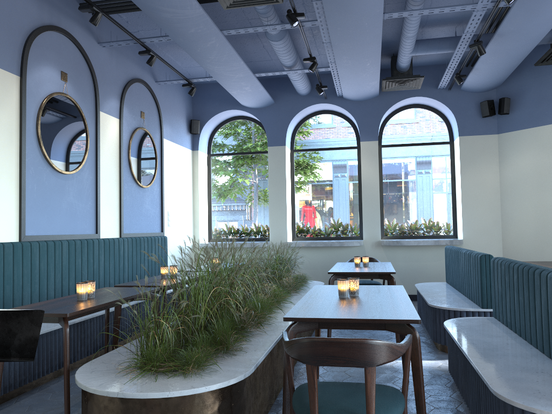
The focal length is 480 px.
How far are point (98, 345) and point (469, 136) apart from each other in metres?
6.33

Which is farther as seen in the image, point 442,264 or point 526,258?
point 442,264

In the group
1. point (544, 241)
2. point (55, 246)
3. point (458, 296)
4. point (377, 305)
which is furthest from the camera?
point (544, 241)

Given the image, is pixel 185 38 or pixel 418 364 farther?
pixel 185 38

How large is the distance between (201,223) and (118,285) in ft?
15.2

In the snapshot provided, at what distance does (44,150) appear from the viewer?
4.71 metres

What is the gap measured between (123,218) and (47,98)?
193 centimetres

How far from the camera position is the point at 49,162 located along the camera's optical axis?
15.7 ft

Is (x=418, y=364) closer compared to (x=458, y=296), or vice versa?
(x=418, y=364)

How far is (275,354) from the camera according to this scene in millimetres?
3348

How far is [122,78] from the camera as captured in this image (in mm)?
6291

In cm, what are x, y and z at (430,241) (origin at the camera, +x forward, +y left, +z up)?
(756, -245, -54)

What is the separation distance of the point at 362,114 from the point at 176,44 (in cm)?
327

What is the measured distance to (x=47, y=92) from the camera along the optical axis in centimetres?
481

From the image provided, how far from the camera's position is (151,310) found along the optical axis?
2.64 m

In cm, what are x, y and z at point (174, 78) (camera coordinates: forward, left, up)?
(800, 170, 215)

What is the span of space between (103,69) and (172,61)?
1.85 m

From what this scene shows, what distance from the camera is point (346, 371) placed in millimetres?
4073

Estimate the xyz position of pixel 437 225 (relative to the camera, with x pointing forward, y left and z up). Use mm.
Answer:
(8311, -2816, -314)

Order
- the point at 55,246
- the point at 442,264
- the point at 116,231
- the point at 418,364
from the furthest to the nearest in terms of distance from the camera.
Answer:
the point at 442,264 → the point at 116,231 → the point at 55,246 → the point at 418,364

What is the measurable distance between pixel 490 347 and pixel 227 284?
172cm

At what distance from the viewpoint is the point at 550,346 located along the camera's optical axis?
269cm

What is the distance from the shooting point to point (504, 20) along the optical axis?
525 cm
